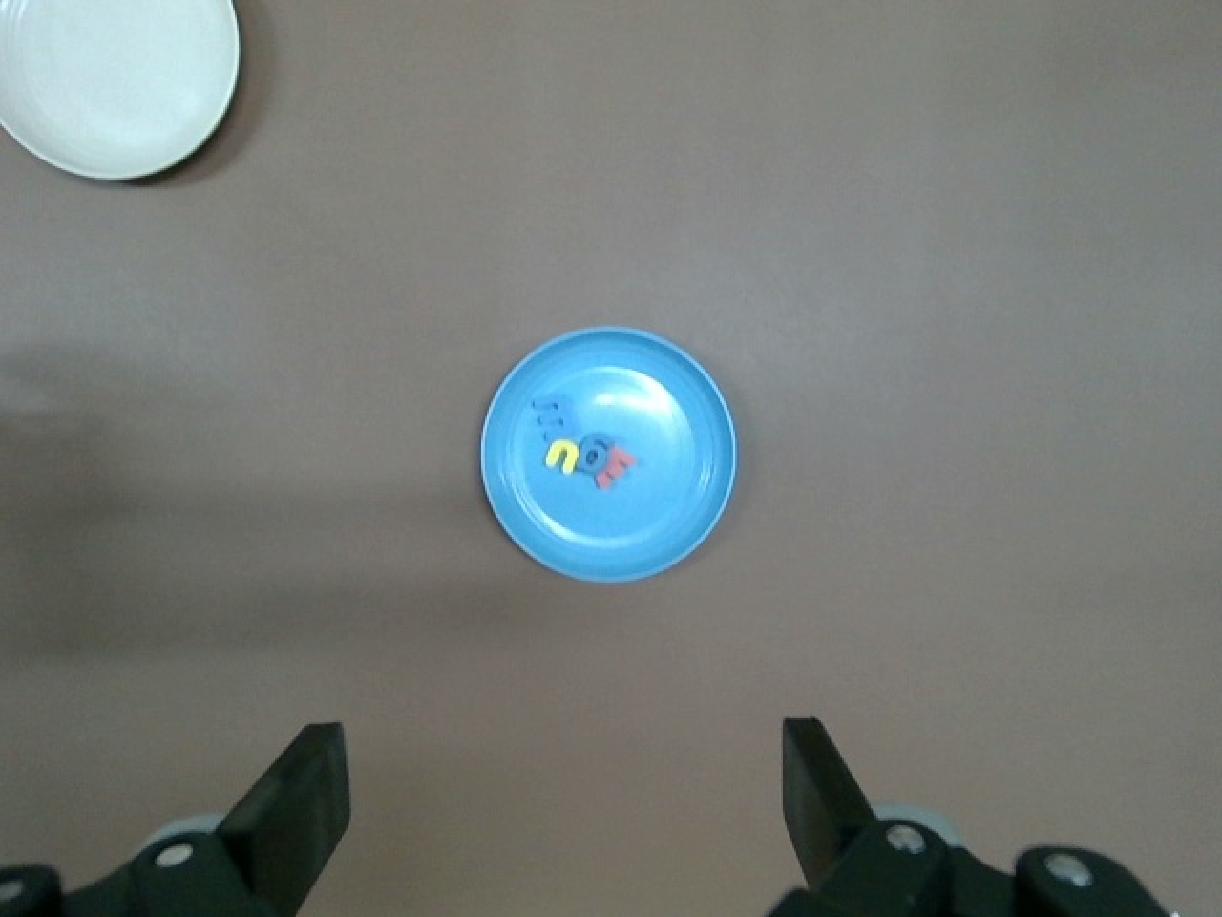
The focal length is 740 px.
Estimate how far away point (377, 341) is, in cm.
58.5
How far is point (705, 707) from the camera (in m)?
0.61
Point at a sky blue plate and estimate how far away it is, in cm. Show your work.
Pixel: (608, 453)
Edge pixels: (519, 364), (697, 543)
Apparent size = √((697 − 519)² + (543 − 364)²) = 252 px
Physical size ≈ 19.6 cm
Depth = focal length × physical size / apparent size = 740 × 19.6 / 252 = 57.6 cm
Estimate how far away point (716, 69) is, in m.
0.57
